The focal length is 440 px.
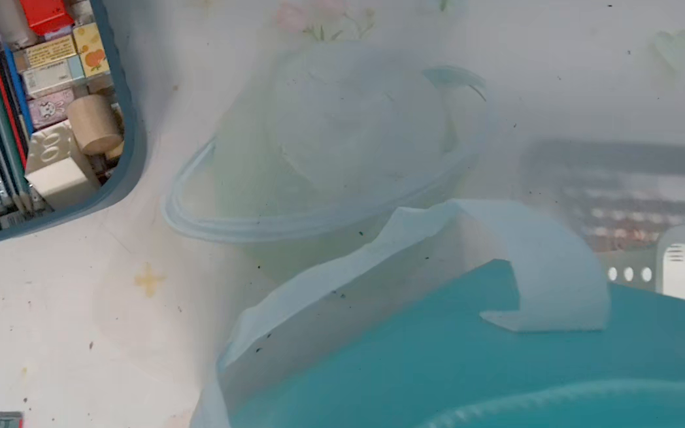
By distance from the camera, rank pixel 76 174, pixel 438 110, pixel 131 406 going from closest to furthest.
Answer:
pixel 76 174
pixel 131 406
pixel 438 110

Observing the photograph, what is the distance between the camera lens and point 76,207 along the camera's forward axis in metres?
0.26

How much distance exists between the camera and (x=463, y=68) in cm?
36.8

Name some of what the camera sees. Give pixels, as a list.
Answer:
- white strap (540, 261)

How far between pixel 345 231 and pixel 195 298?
0.410ft

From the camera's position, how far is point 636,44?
390 mm

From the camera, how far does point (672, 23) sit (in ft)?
1.30

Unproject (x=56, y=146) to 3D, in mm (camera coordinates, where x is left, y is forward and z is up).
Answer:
(195, 281, 42)

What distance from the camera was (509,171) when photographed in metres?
0.37

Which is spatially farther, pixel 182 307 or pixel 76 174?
pixel 182 307

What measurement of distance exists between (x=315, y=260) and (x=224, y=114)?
129 millimetres

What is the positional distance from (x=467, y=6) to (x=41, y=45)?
33.1 centimetres

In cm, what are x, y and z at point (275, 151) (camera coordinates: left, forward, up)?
(5.5, 34.2, 4.5)

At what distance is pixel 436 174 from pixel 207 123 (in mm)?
185

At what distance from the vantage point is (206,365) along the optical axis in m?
0.32

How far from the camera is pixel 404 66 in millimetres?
362

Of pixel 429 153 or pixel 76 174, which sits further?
pixel 429 153

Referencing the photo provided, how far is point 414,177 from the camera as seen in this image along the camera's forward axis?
356 mm
